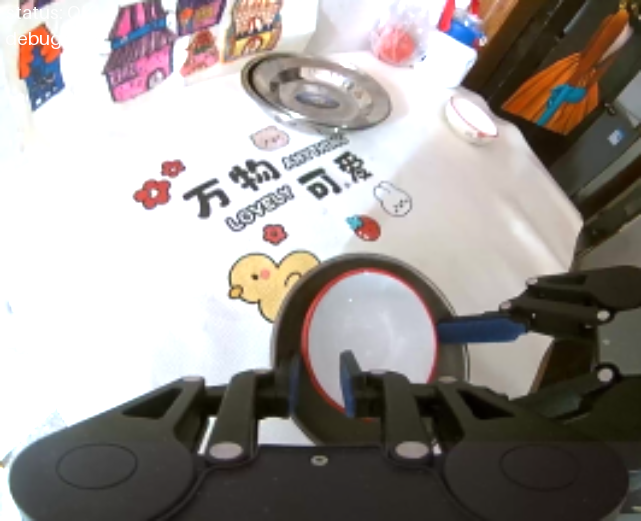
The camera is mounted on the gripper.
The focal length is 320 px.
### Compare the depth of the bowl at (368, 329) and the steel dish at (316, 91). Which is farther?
the steel dish

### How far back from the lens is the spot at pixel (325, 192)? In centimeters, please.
28.6 centimetres

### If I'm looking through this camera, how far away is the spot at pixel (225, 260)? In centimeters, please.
22.6 centimetres

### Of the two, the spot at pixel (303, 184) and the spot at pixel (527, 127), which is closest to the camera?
the spot at pixel (303, 184)

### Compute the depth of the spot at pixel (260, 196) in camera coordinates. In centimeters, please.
26.2 centimetres

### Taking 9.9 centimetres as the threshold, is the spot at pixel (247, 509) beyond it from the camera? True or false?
false

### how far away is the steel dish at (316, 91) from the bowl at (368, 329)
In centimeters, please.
30.0 centimetres

